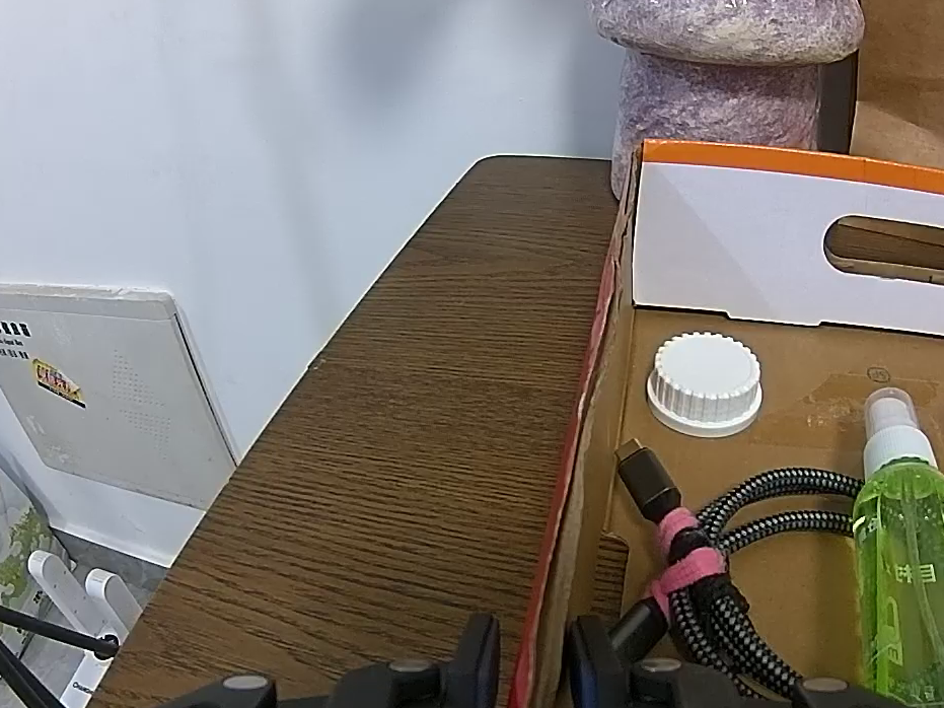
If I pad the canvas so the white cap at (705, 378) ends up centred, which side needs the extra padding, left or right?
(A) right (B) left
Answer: (A)
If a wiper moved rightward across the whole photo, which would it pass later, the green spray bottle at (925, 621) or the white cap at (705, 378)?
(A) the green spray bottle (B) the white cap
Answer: (A)
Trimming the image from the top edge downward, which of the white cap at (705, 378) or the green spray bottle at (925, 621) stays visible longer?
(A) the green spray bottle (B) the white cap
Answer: (A)
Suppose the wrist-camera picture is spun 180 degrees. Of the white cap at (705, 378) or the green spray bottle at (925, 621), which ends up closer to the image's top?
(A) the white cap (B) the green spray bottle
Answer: (B)
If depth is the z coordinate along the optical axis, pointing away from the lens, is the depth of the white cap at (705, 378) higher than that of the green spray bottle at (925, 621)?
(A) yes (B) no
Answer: (A)
